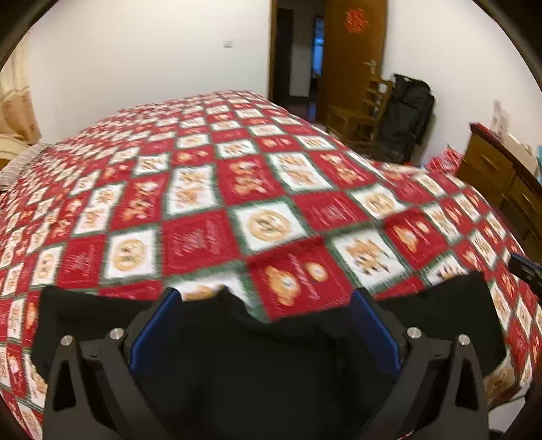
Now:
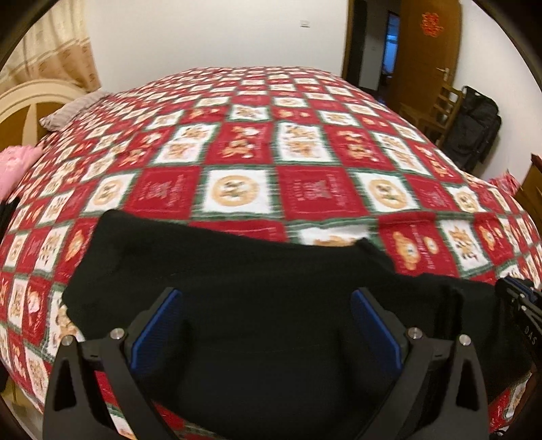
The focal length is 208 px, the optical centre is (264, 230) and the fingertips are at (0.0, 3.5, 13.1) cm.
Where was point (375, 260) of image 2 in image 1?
[230, 309]
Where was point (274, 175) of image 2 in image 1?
[160, 233]
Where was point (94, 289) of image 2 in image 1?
[48, 349]
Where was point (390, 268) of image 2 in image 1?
[244, 314]
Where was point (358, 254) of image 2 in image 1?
[214, 305]
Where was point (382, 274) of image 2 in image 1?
[233, 323]
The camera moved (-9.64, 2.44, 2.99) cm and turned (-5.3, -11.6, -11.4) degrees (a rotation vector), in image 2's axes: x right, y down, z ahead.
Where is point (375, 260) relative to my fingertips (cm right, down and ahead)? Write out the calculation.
In image 1: (230, 309)
Lens distortion: too large to triangulate
Depth ≈ 14.8 cm
Right of the camera ≈ 8.9 cm
Down from the camera ≈ 2.4 cm
From the fingertips = (right, down, depth) - fingertips = (8.9, 2.4, 14.8) - (0.0, 3.5, 13.1) = (8.9, -1.1, 1.7) cm
Would closing now pinch that exact spot? no
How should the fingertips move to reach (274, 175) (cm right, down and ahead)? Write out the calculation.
In image 1: (160, 233)
Lens distortion: too large to triangulate
Depth ≈ 25.1 cm
Right of the camera ≈ 1.2 cm
Down from the camera ≈ -6.8 cm
From the fingertips = (right, down, depth) - fingertips = (1.2, -6.8, 25.1) - (0.0, 3.5, 13.1) = (1.2, -10.3, 12.0) cm
Would closing now pinch that exact spot? no
